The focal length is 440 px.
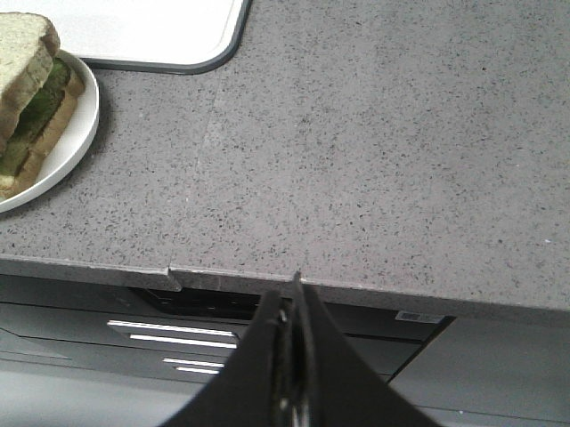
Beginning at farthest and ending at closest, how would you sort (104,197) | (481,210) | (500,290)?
1. (104,197)
2. (481,210)
3. (500,290)

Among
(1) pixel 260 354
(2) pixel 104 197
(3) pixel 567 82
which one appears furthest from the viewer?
(3) pixel 567 82

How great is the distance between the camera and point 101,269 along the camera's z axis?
1.044ft

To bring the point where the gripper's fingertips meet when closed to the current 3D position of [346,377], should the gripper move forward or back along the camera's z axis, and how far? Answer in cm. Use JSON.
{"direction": "back", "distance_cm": 4.4}

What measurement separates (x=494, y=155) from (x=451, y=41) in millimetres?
132

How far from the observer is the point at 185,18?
44.1 centimetres

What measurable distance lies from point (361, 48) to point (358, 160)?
130mm

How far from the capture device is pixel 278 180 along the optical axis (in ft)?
1.132

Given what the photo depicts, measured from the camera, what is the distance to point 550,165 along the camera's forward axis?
1.107 ft

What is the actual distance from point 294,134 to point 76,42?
0.796 ft

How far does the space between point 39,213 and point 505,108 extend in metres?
0.384

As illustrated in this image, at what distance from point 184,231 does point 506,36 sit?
0.342 meters

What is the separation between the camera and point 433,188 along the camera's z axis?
0.333 m

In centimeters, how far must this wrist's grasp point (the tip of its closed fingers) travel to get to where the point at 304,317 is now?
2.3

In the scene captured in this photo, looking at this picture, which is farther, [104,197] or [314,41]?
[314,41]

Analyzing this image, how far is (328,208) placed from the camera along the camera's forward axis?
0.330 meters

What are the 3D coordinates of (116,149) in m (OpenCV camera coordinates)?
(-0.139, -0.046, 0.370)

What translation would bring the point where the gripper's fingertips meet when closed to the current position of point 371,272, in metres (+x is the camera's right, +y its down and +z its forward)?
(0.059, 0.016, 0.186)

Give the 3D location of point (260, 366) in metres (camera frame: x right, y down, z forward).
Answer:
(-0.004, 0.029, 0.077)

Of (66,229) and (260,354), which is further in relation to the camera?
(66,229)

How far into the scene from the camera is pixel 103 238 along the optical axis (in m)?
0.327

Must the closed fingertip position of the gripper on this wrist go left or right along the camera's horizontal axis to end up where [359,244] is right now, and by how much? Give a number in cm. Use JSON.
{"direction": "right", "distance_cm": 5.2}

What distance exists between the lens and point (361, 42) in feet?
1.374

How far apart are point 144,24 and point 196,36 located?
5.8 cm

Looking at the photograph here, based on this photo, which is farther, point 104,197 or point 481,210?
point 104,197

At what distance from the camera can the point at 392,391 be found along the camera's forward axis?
68 millimetres

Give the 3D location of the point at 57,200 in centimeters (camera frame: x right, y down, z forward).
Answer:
(-17.6, -0.2, 34.6)
